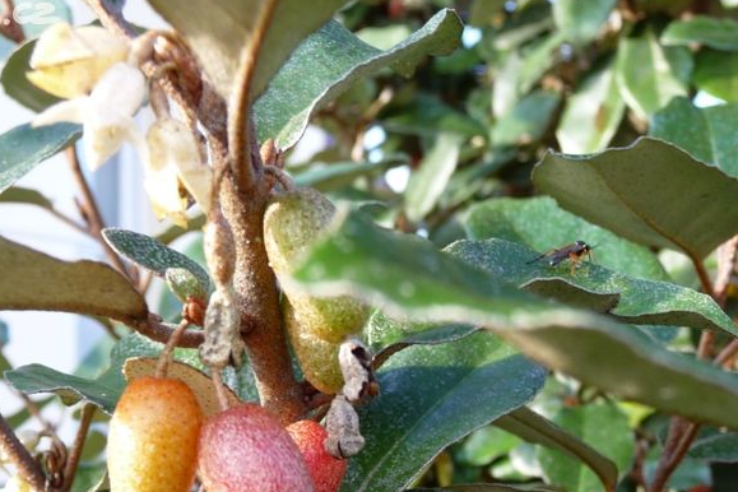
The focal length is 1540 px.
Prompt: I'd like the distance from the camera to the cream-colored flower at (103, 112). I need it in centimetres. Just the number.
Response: 18.7

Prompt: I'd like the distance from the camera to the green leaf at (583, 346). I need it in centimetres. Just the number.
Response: 15.1

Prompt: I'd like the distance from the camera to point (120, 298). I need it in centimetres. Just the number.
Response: 19.6

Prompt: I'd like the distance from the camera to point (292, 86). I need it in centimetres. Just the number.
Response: 25.1

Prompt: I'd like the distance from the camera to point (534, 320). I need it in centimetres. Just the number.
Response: 14.6

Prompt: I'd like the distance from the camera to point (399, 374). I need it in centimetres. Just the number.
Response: 24.7

